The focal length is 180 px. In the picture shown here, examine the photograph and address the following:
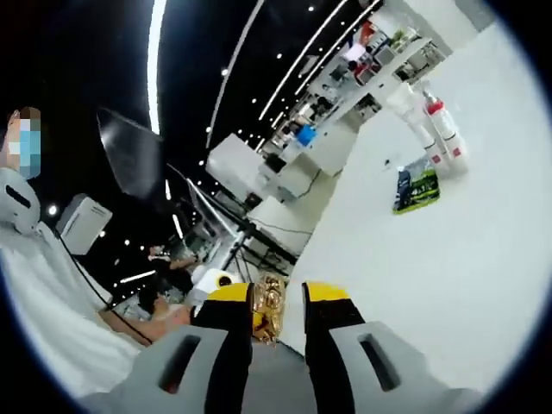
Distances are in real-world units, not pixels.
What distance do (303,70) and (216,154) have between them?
3.688m

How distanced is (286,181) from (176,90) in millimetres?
2732

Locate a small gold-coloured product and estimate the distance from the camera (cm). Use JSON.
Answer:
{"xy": [269, 314], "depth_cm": 12.9}

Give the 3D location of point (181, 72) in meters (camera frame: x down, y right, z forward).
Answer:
(-1.822, -1.342, 1.796)

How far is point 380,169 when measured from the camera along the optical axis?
1.618 ft

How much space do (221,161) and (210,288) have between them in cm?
463.3

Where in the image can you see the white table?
(432,285)

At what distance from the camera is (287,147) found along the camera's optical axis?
11.288ft

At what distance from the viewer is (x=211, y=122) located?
3.540 metres

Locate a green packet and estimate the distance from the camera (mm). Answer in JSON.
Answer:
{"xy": [417, 188], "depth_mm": 303}

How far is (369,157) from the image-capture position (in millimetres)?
618

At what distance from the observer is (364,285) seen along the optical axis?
27.6cm

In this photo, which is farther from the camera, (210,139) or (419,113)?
(210,139)

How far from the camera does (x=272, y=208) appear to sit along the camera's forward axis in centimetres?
212.4

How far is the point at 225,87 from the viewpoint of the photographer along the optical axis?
9.321ft

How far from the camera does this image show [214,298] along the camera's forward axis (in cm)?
8.2

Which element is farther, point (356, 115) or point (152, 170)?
point (356, 115)

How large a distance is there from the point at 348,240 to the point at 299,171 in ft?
11.326

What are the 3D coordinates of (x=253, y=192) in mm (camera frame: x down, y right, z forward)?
(-273, -637, 4724)
